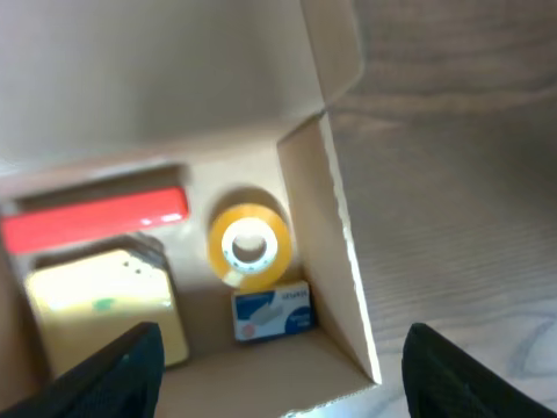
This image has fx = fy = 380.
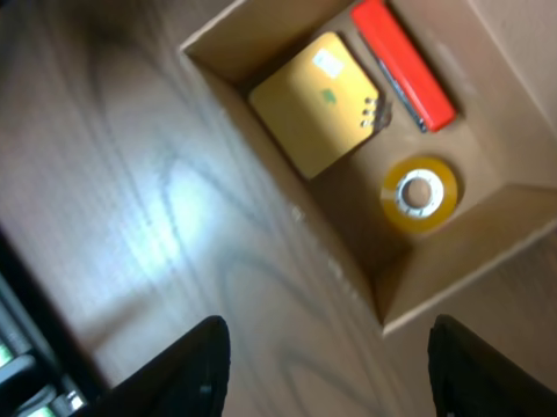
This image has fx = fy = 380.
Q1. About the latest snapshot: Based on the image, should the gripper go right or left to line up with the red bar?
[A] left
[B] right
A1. B

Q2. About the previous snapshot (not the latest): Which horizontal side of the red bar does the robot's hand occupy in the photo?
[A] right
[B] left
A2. A

